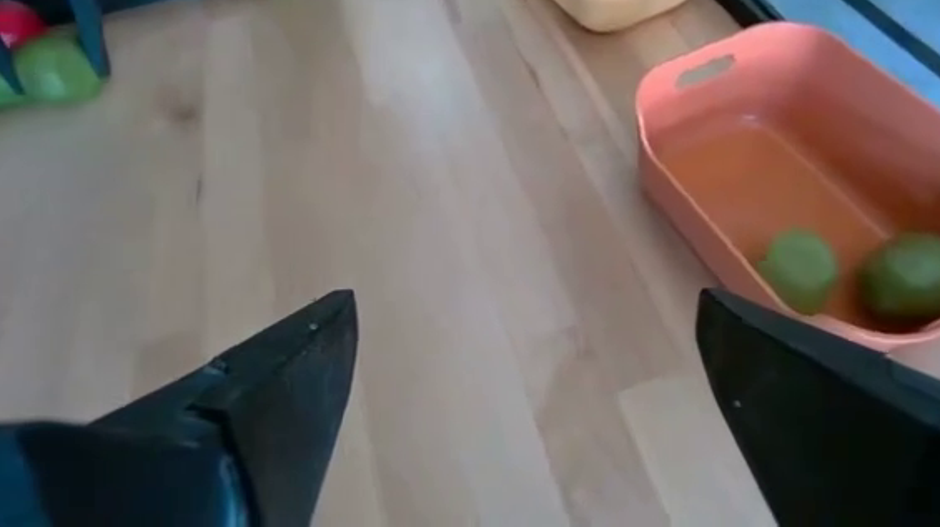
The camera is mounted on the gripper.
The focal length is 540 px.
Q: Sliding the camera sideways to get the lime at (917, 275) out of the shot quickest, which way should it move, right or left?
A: Left
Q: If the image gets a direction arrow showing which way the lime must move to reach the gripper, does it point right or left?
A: Left
